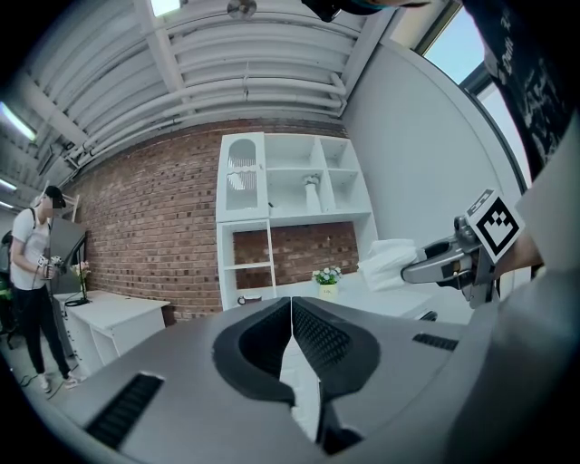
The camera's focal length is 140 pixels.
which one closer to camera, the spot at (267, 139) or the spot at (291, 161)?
the spot at (267, 139)
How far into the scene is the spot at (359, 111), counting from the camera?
109.1 cm
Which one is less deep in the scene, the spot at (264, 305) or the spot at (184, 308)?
the spot at (264, 305)
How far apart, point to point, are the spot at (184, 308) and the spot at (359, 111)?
247.7 cm
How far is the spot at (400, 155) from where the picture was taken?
81.9 cm
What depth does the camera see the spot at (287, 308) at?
9.8 cm
